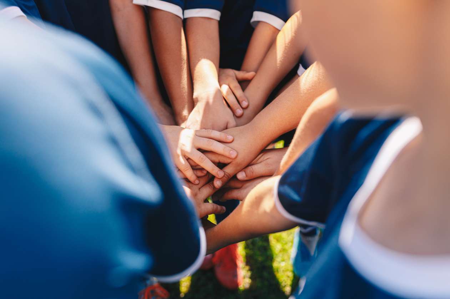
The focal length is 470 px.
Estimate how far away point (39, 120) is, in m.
0.569
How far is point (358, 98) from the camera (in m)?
0.564
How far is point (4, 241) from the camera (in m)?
0.583
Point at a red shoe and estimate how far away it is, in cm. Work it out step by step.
Pixel: (228, 267)
Endpoints: (226, 247), (232, 289)
Span in pixels = √((232 - 226)² + (289 - 247)²) = 42 px
Real span ≈ 13.0 cm
Distance = focal length × real span / span in pixels = 470 × 13.0 / 42 = 145.5 cm
